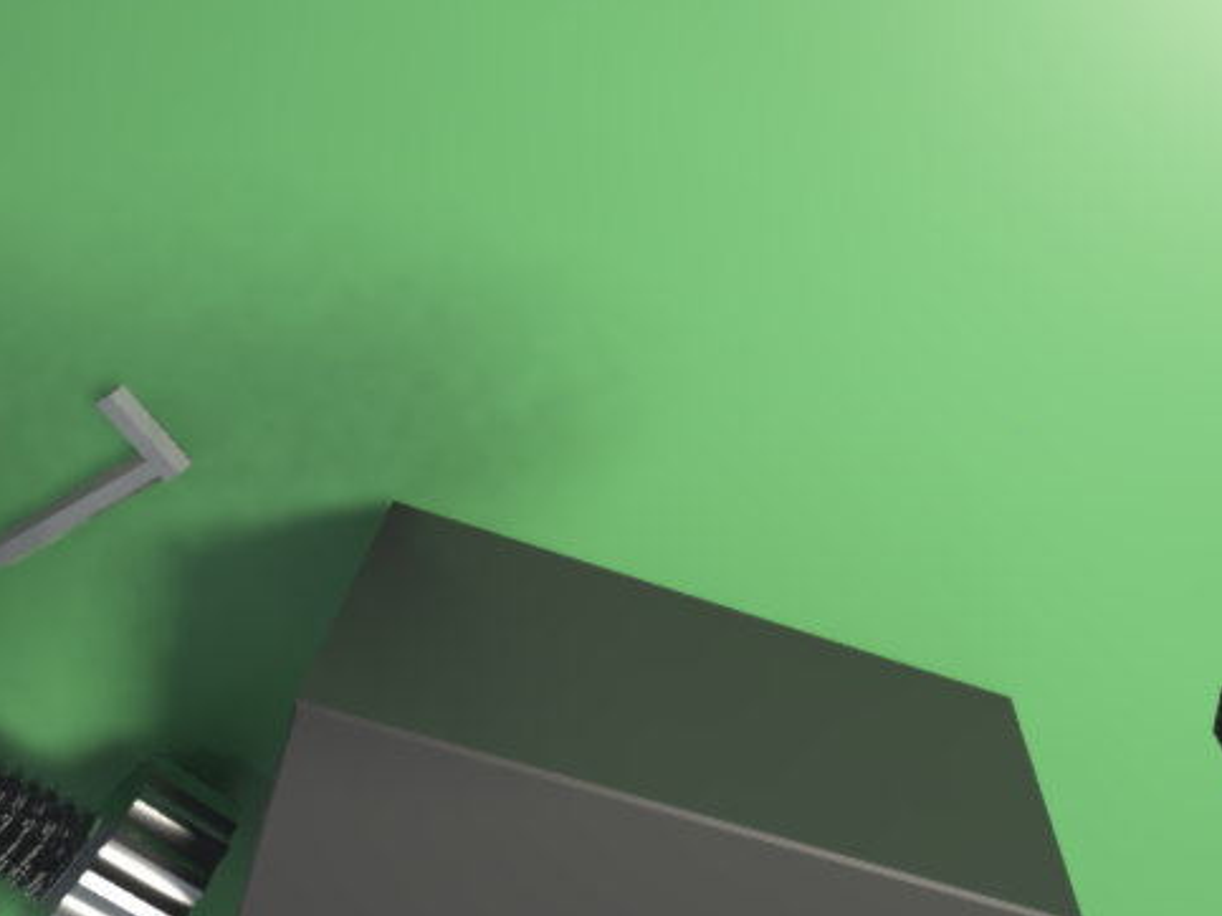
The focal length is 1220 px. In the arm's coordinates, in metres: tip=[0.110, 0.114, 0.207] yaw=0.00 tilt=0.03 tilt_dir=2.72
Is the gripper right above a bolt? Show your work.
Bolt: at (34, 836)
Going straight down, the gripper lands at: (666, 288)
Offset right in the image ≈ -0.121 m
Offset up in the image ≈ -0.093 m
Image right, in the arm's axes = (cos(yaw), sin(yaw)) = (cos(0.00), sin(0.00)) = (1.000, 0.000)
Image up, in the arm's axes = (-sin(yaw), cos(yaw)) = (0.000, 1.000)
Move = offset right × image right + offset up × image up = -0.121 × (1.000, 0.000) + (-0.093) × (0.000, 1.000) = (-0.121, -0.093) m
Target = tip + move = (0.110, 0.114) + (-0.121, -0.093) = (-0.011, 0.021) m
Length of the move = √((-0.121)² + (-0.093)²) = 0.153 m
Lined up (within 0.02 m)? 0.153 ≥ 0.02, so no
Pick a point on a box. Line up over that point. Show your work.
Box: at (626, 843)
Going straight down, the gripper lands at: (666, 288)
Offset right in the image ≈ -0.007 m
Offset up in the image ≈ -0.068 m
Image right, in the arm's axes = (cos(yaw), sin(yaw)) = (cos(0.00), sin(0.00)) = (1.000, 0.000)
Image up, in the arm's axes = (-sin(yaw), cos(yaw)) = (0.000, 1.000)
Move = offset right × image right + offset up × image up = -0.007 × (1.000, 0.000) + (-0.068) × (0.000, 1.000) = (-0.007, -0.068) m
Target = tip + move = (0.110, 0.114) + (-0.007, -0.068) = (0.103, 0.046) m
Length of the move = √((-0.007)² + (-0.068)²) = 0.068 m
Already lined up (within 0.02 m)? 0.068 ≥ 0.02, so no
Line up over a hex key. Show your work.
Hex key: at (99, 489)
Going straight down, the gripper lands at: (666, 288)
Offset right in the image ≈ -0.103 m
Offset up in the image ≈ -0.033 m
Image right, in the arm's axes = (cos(yaw), sin(yaw)) = (cos(0.00), sin(0.00)) = (1.000, 0.000)
Image up, in the arm's axes = (-sin(yaw), cos(yaw)) = (0.000, 1.000)
Move = offset right × image right + offset up × image up = -0.103 × (1.000, 0.000) + (-0.033) × (0.000, 1.000) = (-0.103, -0.033) m
Target = tip + move = (0.110, 0.114) + (-0.103, -0.033) = (0.007, 0.081) m
Length of the move = √((-0.103)² + (-0.033)²) = 0.108 m
Already lined up (within 0.02 m)? 0.108 ≥ 0.02, so no
